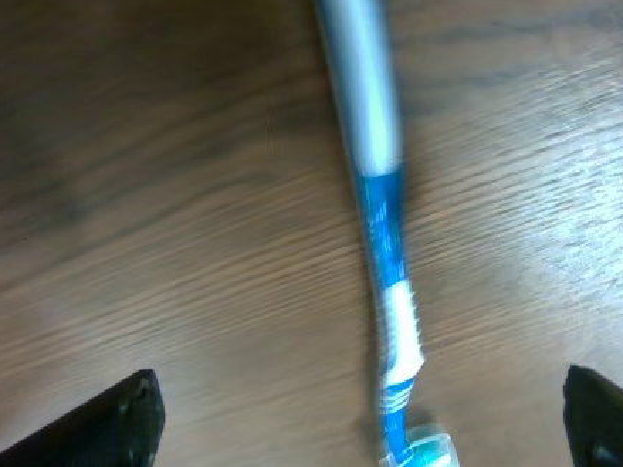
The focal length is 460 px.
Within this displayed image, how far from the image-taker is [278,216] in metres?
0.122

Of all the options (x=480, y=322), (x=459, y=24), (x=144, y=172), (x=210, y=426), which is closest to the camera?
(x=459, y=24)

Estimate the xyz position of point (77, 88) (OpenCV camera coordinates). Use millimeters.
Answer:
(-52, -33, 107)

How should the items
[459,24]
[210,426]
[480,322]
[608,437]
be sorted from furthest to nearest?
[210,426] > [480,322] > [459,24] > [608,437]

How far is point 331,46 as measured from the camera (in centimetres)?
9.8

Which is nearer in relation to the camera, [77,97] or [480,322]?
[77,97]

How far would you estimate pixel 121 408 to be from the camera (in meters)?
0.086

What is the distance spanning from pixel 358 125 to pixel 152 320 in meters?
0.086

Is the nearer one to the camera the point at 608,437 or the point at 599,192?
the point at 608,437

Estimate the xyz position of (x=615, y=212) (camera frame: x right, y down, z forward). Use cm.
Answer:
(8.2, -0.6, 11.6)

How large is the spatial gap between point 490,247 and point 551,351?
1.89 inches

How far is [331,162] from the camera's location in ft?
0.372

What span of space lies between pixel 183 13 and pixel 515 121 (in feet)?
0.256

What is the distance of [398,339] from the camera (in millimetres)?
127

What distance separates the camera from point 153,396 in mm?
101

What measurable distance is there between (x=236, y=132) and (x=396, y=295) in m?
0.058

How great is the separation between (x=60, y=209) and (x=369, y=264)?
82 mm

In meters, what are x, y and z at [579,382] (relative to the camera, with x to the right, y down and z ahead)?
(0.049, 0.027, 0.081)

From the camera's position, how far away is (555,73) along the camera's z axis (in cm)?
9.9

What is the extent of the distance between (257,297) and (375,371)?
4.7cm

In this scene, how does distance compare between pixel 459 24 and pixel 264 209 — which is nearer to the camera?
pixel 459 24

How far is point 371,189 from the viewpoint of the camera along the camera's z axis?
0.353 feet

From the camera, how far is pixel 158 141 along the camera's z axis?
11.3 cm
